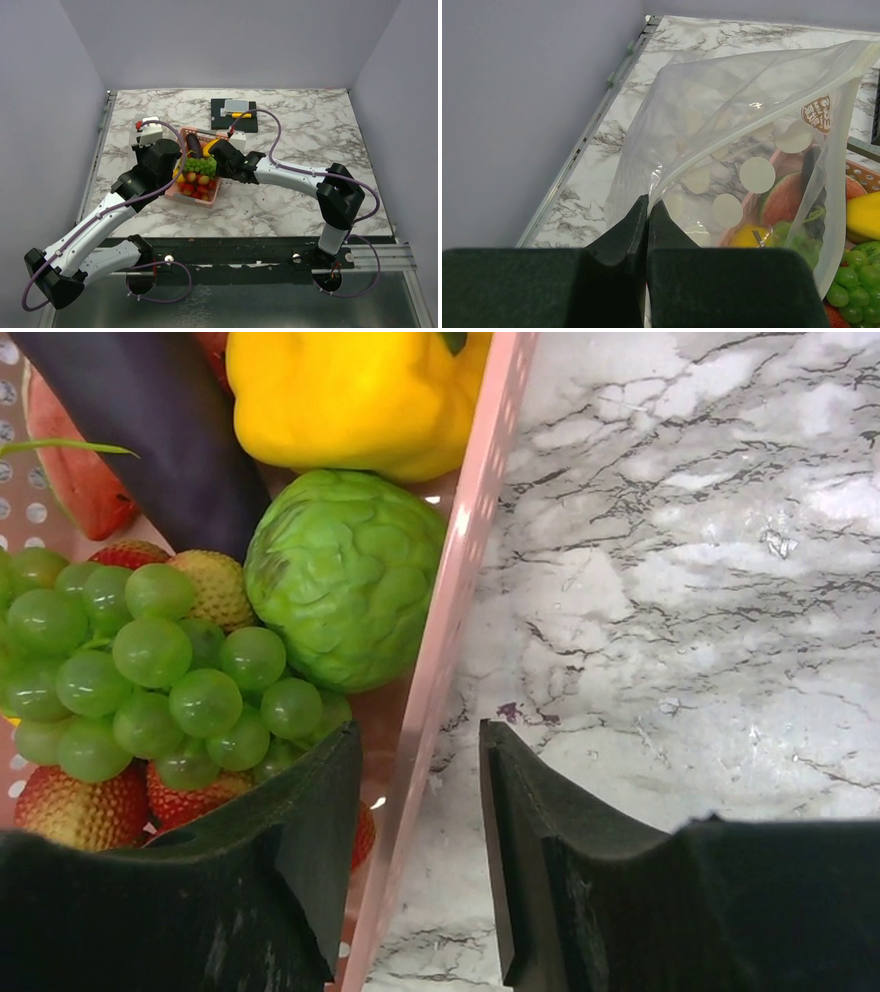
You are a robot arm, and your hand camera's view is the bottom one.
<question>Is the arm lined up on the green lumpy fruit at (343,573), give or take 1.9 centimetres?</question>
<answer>Nope</answer>
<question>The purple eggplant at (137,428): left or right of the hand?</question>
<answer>left</answer>
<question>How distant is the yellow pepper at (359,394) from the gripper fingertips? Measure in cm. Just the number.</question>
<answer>9</answer>
